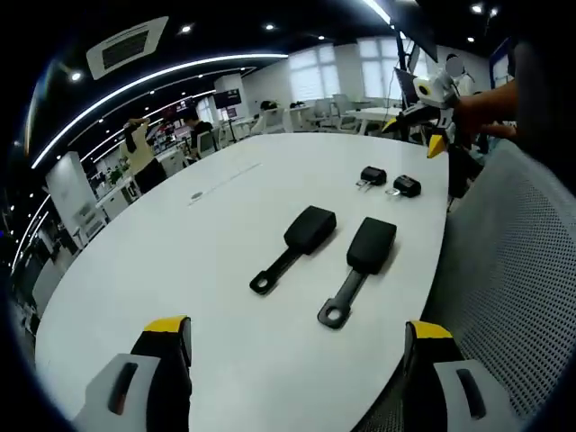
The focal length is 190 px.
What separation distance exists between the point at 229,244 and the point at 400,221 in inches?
11.54

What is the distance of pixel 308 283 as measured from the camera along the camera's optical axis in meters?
0.233

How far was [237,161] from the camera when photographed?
0.680 m

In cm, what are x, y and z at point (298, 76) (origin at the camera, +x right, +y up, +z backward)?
(6.0, 393.6, -374.8)

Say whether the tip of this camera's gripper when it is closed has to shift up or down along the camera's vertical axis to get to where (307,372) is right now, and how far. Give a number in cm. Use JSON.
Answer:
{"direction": "down", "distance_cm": 8.2}

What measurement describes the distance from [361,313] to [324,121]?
3.678m

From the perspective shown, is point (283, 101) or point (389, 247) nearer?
point (389, 247)

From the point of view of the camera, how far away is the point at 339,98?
103.92 inches

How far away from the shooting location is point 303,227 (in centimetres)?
27.2

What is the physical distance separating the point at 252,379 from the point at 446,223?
0.382m

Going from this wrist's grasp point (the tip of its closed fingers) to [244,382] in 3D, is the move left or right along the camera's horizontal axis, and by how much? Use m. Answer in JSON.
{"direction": "left", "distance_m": 0.057}

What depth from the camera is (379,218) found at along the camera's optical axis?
0.997 feet

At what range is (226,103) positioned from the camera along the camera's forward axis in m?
2.485

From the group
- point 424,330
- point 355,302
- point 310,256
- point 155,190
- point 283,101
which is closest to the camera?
point 424,330

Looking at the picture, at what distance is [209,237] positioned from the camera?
342mm

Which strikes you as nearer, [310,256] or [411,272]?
[411,272]

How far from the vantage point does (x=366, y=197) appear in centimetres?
35.5

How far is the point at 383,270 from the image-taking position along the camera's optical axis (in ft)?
0.743

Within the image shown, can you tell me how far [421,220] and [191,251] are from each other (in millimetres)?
420

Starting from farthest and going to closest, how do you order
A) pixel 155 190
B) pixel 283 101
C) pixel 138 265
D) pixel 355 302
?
pixel 283 101 → pixel 155 190 → pixel 138 265 → pixel 355 302

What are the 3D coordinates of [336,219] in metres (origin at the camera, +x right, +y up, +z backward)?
(0.062, 0.017, -0.294)

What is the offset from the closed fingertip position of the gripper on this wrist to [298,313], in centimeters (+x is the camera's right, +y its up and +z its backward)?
(-0.1, -3.7, -8.9)

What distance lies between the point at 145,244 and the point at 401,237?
0.547 meters

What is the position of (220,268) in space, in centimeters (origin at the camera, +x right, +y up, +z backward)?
(-11.7, -6.0, -27.6)

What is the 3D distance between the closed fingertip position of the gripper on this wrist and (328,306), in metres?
0.094

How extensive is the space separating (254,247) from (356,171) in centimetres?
31.8

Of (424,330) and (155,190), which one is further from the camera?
(155,190)
